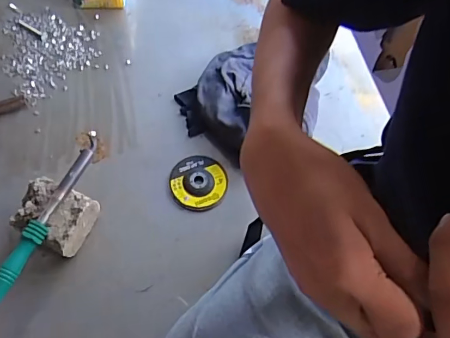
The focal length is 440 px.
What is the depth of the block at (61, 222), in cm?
61.9
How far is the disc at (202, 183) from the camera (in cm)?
68.6
